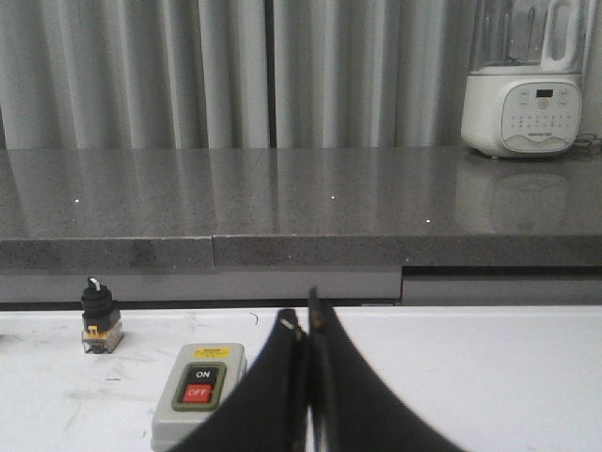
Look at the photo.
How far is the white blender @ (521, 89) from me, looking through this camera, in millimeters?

850 millimeters or so.

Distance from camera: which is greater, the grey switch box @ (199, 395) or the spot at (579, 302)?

That would be the spot at (579, 302).

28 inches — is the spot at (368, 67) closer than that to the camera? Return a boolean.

false

